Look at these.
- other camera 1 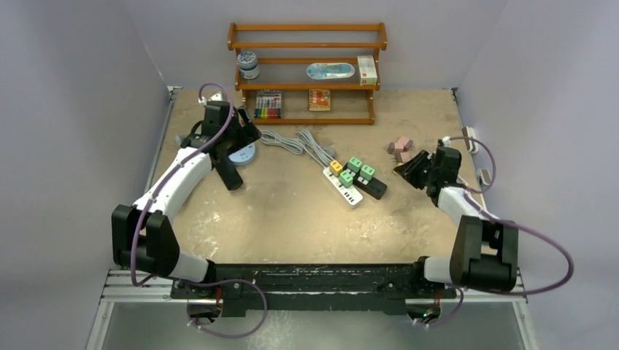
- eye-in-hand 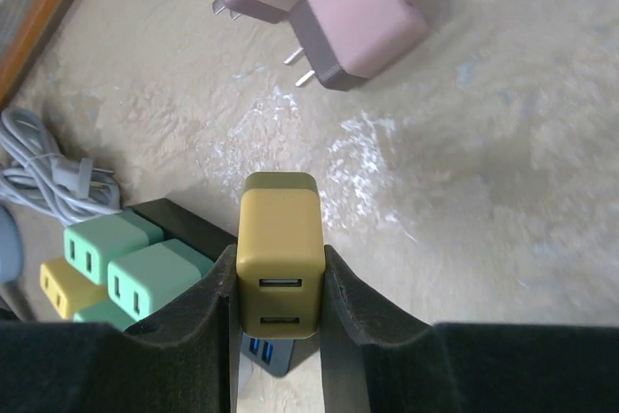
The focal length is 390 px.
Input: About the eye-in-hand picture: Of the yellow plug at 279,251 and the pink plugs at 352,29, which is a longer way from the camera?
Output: The pink plugs.
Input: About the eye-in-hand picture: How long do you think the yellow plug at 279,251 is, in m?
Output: Roughly 0.055 metres.
